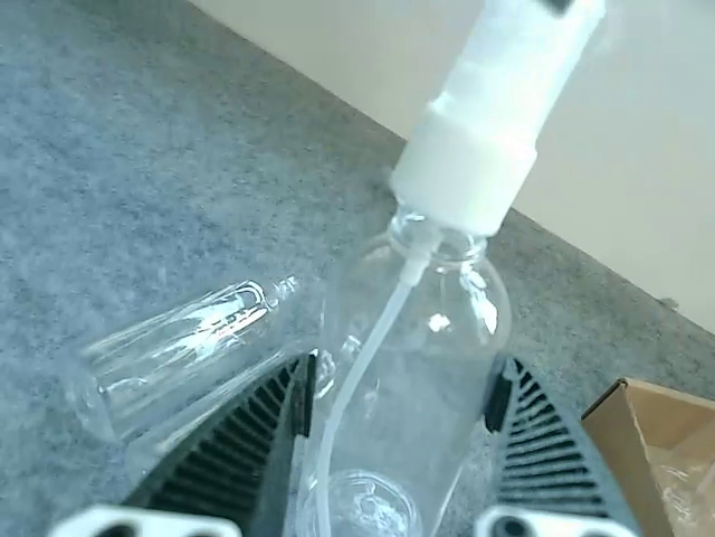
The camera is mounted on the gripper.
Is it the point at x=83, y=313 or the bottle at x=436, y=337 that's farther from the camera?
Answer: The point at x=83, y=313 is more distant.
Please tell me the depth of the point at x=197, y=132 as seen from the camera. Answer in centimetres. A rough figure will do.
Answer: About 38 centimetres.
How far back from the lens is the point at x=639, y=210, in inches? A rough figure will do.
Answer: I'd say 16 inches.
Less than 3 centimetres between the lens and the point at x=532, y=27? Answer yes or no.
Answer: no
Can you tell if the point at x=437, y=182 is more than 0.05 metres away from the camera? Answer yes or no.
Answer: yes
